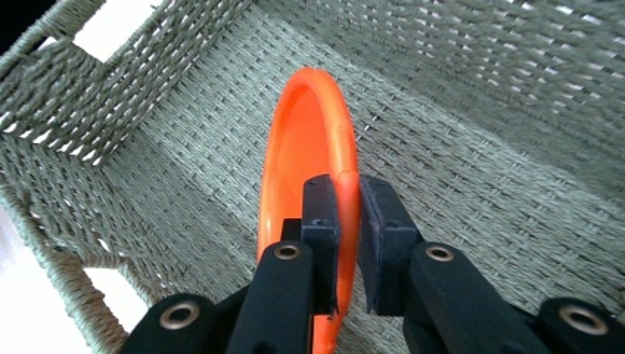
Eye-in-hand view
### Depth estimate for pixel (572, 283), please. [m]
Pixel (572, 283) sits about 0.192 m away.

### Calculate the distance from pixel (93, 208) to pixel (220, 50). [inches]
Just about 7.2 in.

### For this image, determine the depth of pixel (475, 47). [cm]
The depth is 21.2 cm.

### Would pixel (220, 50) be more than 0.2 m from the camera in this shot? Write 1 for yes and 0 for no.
1

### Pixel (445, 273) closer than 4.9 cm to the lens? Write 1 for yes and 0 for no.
0

